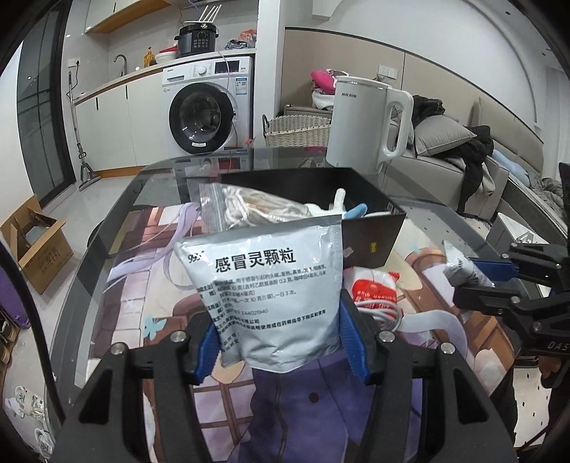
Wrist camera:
Q: Of the spot at pixel (284, 142) and the spot at pixel (350, 241), which sits deeper in the scene?
A: the spot at pixel (284, 142)
Q: Estimate how far from the lens the spot at pixel (244, 256) is. (in millimeters)
A: 92 mm
Q: How far away does the spot at pixel (469, 219) sit from the point where this was shot (millimeters)?
A: 1254 mm
Q: 3000 mm — is the spot at pixel (275, 86) closer than that to the camera? Yes or no?
A: yes
Q: Give me the direct distance from the spot at pixel (469, 219) to the spot at pixel (244, 256). (in millimeters)
A: 1889 mm
Q: The spot at pixel (441, 192): less than 2600 mm from camera? Yes or no?
A: yes
